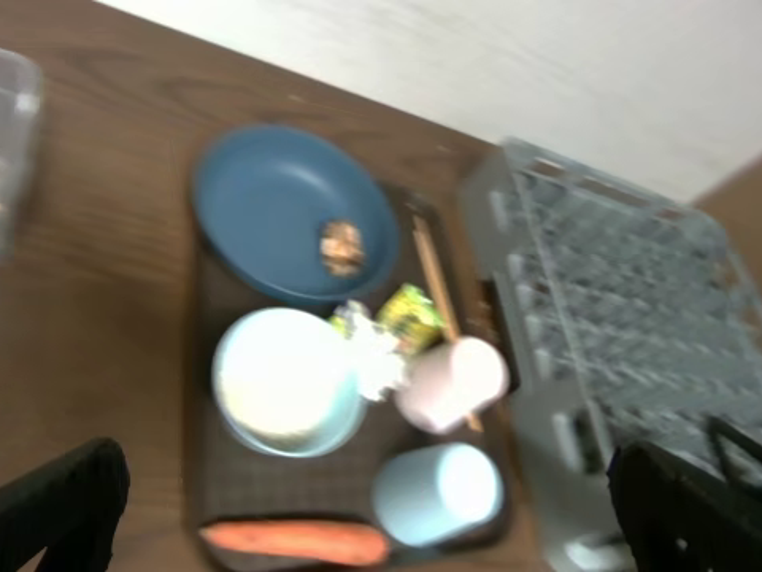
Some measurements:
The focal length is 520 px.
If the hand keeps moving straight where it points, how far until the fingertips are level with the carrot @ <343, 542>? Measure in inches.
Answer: about 7.2 in
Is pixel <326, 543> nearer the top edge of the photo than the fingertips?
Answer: no
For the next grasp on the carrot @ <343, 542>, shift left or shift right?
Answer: left
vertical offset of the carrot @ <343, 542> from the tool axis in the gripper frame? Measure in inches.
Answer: 10.2 in down
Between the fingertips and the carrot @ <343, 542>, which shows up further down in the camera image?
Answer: the carrot @ <343, 542>
